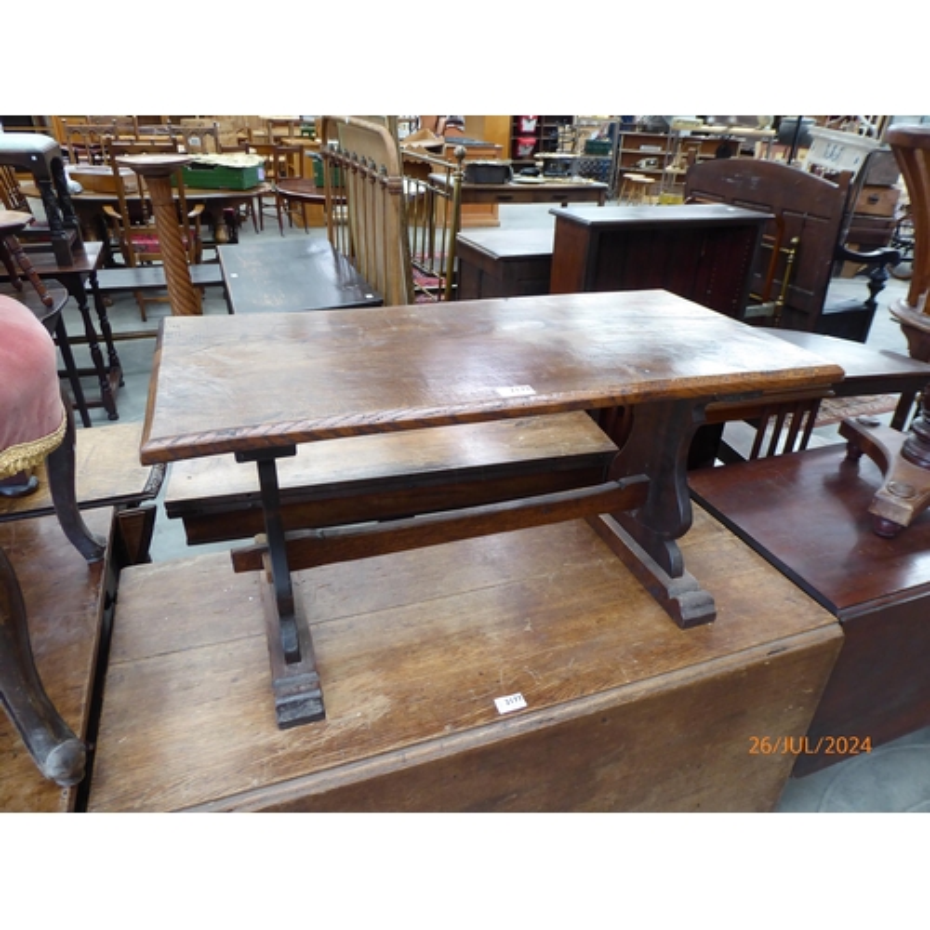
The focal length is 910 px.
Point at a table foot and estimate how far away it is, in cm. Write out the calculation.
Pixel: (659, 508)
Endpoints: (651, 404), (679, 625)
Apparent span = √((679 - 651)² + (625 - 404)²) = 223 px
Real span ≈ 35.5 cm
Distance = focal length · real span / apparent span = 910 · 35.5 / 223 = 144.9 cm
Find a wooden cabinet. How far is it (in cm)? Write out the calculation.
Pixel: (659, 252)
Endpoints: (553, 246), (754, 255)
Apparent span = √((754 - 553)² + (255 - 246)²) = 201 px
Real span ≈ 61.7 cm
Distance = focal length · real span / apparent span = 910 · 61.7 / 201 = 279.3 cm
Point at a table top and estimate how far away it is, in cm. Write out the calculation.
Pixel: (447, 369)
Endpoints: (151, 397), (837, 369)
Apparent span = √((837 - 151)² + (397 - 369)²) = 687 px
Real span ≈ 93.5 cm
Distance = focal length · real span / apparent span = 910 · 93.5 / 687 = 123.9 cm
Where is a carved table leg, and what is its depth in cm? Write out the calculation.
Pixel: (285, 611)
Endpoints: (263, 451), (300, 722)
Apparent span = √((300 - 263)² + (722 - 451)²) = 274 px
Real span ≈ 38.1 cm
Distance = focal length · real span / apparent span = 910 · 38.1 / 274 = 126.5 cm
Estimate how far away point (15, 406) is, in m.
1.039
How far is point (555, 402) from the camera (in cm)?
115.1
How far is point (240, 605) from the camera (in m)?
1.424
